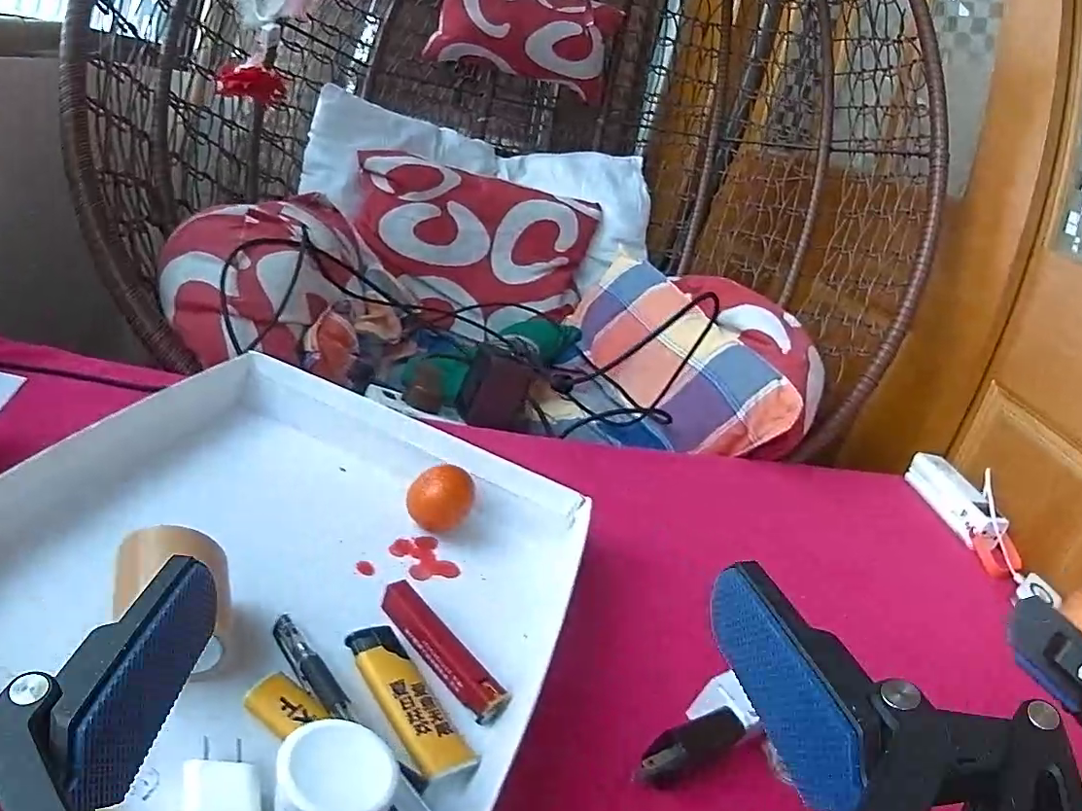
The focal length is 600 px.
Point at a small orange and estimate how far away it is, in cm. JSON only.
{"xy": [439, 497], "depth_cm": 33.6}
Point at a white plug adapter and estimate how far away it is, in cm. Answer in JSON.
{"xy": [224, 798], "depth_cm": 15.5}
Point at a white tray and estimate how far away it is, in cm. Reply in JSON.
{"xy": [569, 516], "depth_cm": 35.6}
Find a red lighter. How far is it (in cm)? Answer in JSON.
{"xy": [442, 652], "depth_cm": 25.2}
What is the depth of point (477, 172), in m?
0.937
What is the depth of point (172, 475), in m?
0.324
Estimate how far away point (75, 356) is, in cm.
39.4
